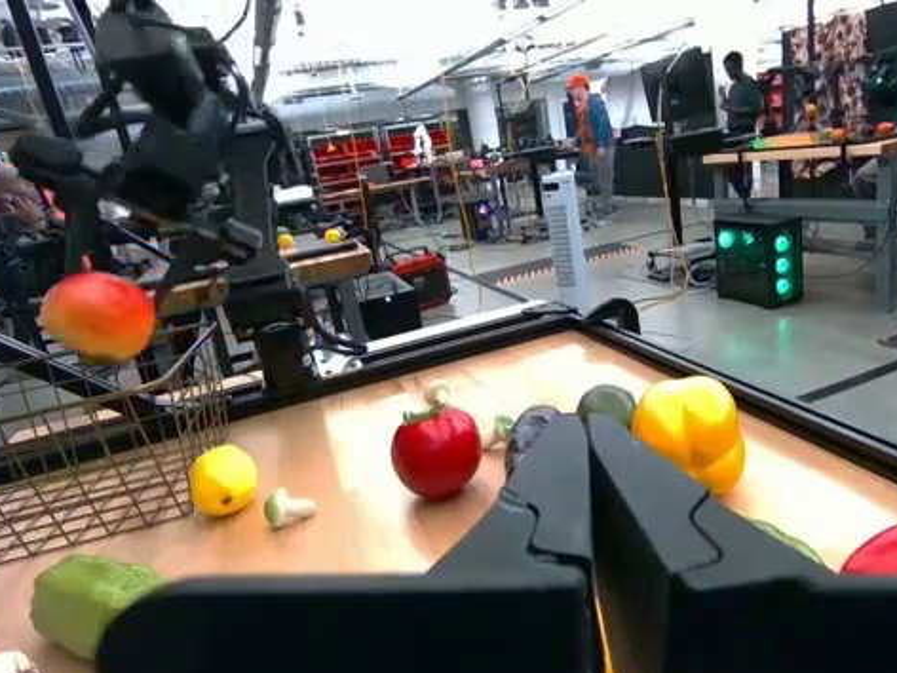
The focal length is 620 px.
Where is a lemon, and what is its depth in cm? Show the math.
Position in the image: (223, 468)
Opposite edges: (223, 445), (223, 516)
Size in the image = 516 - 445 = 71 px
Physical size ≈ 5.6 cm
Depth = focal length · physical size / size in the image = 620 · 5.6 / 71 = 48.9 cm
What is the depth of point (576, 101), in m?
5.078
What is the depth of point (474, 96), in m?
5.343
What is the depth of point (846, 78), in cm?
328.8
